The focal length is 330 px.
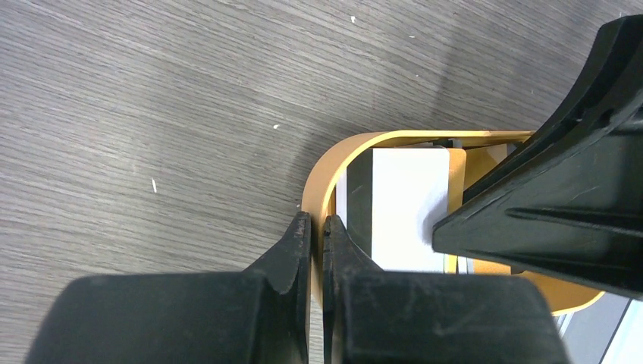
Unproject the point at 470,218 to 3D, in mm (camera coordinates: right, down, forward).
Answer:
(65, 15, 142)

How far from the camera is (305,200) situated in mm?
152

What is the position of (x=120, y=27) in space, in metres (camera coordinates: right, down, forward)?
(-0.096, -0.075, 0.155)

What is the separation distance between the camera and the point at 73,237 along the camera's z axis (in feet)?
0.528

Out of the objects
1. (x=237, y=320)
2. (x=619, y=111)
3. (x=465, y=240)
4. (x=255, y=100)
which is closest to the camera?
(x=237, y=320)

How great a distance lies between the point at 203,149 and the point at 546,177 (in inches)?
6.13

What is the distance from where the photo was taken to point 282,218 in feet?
0.604

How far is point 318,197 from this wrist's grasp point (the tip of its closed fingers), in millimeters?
18

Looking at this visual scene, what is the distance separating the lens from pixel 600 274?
12.4 cm

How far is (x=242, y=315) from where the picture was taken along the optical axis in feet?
0.106

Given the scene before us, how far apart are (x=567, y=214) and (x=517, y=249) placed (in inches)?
0.94

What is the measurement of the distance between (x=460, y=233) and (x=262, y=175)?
103mm

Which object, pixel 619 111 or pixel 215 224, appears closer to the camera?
pixel 619 111

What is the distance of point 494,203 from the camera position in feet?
0.448

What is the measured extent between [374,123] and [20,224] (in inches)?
7.32

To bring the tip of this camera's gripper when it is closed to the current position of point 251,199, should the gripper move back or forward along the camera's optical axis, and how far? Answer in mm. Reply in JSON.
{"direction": "forward", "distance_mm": 29}

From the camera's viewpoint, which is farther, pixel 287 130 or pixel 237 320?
pixel 287 130

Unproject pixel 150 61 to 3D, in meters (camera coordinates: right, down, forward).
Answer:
(-0.084, -0.060, 0.159)

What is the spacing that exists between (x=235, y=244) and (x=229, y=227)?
0.033 feet

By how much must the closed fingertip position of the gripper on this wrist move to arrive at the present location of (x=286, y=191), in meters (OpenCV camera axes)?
(-0.017, -0.014, 0.033)

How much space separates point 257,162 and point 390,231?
0.257 feet

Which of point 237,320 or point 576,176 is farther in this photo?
point 576,176

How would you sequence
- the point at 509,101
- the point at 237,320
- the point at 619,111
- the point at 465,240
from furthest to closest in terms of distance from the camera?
the point at 509,101 > the point at 465,240 > the point at 619,111 > the point at 237,320

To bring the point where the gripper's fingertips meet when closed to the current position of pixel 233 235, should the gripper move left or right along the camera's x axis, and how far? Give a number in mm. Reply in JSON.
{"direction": "left", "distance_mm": 45}

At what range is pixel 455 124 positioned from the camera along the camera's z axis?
0.202m

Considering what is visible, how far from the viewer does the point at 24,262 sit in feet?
0.516

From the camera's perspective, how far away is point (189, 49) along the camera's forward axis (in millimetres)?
163
